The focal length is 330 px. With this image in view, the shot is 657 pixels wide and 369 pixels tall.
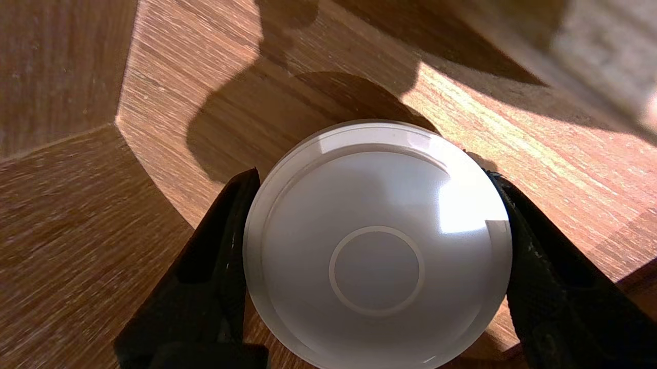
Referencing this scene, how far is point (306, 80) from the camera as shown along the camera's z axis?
14.0 cm

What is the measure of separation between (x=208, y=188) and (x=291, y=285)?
11.1 cm

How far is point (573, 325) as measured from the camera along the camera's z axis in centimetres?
6.3

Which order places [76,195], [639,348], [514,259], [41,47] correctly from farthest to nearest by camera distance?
1. [76,195]
2. [41,47]
3. [514,259]
4. [639,348]

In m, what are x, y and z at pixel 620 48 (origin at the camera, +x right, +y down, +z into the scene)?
(0.100, -0.047, 0.112)

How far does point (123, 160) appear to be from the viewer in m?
0.173

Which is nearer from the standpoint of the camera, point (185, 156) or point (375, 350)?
point (375, 350)

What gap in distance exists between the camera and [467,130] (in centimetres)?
13.6

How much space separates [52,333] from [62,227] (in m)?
0.042

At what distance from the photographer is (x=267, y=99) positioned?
0.148m

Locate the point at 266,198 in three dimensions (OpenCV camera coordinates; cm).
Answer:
(-1.6, 0.3, 8.5)

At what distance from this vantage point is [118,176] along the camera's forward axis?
16.8cm

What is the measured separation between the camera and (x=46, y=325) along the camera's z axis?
4.82 inches

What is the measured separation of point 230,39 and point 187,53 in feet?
0.074

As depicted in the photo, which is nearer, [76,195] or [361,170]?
[361,170]

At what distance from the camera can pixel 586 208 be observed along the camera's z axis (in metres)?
0.139

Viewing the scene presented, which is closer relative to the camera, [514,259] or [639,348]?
[639,348]

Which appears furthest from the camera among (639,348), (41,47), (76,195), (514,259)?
(76,195)

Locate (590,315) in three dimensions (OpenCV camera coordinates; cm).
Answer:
(4.9, 2.4, 6.2)

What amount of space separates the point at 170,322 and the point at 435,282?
0.197 feet

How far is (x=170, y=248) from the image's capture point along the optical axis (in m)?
0.178

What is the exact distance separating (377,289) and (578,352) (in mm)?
42

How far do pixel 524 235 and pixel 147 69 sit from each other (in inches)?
6.54
